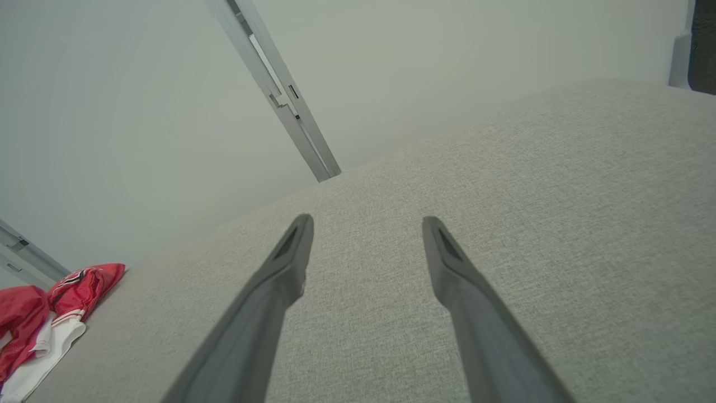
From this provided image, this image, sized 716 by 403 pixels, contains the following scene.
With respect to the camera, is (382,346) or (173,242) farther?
(173,242)

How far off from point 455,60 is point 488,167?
18.04 inches

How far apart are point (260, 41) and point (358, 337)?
0.646 m

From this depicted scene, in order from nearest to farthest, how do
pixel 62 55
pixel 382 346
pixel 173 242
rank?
1. pixel 382 346
2. pixel 62 55
3. pixel 173 242

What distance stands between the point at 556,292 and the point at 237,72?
718mm

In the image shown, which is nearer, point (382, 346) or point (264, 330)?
point (264, 330)

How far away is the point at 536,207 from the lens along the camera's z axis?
237 millimetres

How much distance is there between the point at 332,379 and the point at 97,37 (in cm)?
83.5

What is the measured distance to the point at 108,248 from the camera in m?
0.893

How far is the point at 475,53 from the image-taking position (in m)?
0.641

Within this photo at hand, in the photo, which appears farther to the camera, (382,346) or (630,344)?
(382,346)

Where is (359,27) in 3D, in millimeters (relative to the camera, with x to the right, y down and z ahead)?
(5, -383, 603)

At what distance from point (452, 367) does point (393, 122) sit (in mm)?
632

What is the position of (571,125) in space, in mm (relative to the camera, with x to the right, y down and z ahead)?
(248, -88, 313)

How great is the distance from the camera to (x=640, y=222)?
0.191 m

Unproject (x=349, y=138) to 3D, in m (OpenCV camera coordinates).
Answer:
(-0.021, -0.168, 0.745)

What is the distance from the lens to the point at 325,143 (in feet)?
2.464

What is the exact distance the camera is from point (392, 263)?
0.827ft

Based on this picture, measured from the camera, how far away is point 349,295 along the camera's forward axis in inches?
9.60

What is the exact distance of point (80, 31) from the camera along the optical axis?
0.565m

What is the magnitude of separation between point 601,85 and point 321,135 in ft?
1.870

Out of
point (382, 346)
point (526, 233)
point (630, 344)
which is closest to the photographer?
point (630, 344)

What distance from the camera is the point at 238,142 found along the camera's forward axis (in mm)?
730
